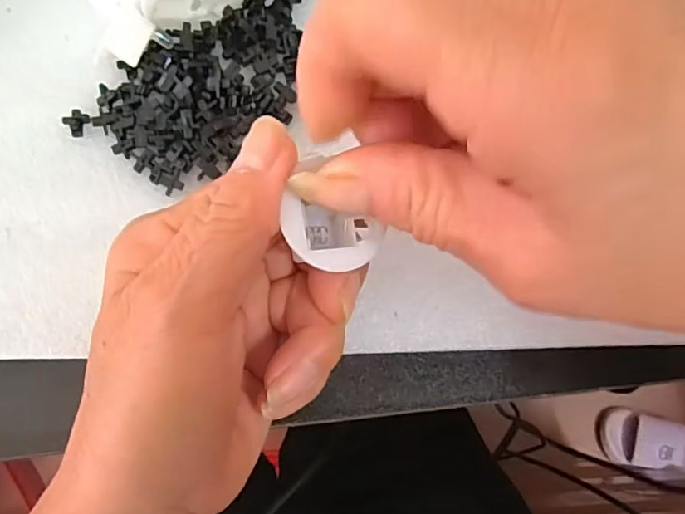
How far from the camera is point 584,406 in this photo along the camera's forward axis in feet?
3.378

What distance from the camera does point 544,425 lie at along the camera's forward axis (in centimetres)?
104.6

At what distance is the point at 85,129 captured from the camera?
21.6 centimetres

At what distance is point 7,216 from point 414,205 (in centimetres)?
16.4

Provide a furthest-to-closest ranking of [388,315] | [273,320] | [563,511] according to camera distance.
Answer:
[563,511] > [388,315] > [273,320]

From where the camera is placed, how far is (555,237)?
0.118 metres

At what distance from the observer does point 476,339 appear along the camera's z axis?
0.212m

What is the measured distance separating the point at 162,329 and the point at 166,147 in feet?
0.361

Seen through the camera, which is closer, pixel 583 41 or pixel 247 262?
pixel 583 41

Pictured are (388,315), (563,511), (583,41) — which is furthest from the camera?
(563,511)

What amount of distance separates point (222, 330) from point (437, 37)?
0.263 feet

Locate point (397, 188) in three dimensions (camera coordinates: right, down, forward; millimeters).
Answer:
(12, -16, 140)

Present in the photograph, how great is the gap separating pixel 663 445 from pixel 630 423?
0.057 metres

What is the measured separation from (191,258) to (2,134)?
0.134m

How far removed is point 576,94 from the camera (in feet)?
0.334

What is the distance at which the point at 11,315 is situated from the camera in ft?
0.637

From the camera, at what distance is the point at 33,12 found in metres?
0.229

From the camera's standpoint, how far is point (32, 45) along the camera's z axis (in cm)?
22.5

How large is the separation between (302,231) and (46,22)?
16.3cm

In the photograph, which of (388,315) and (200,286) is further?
(388,315)

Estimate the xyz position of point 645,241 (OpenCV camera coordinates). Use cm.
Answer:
(5.4, -0.2, 11.2)

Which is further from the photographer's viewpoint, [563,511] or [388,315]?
[563,511]

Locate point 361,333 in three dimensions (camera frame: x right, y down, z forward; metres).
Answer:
(0.006, 0.030, 0.212)
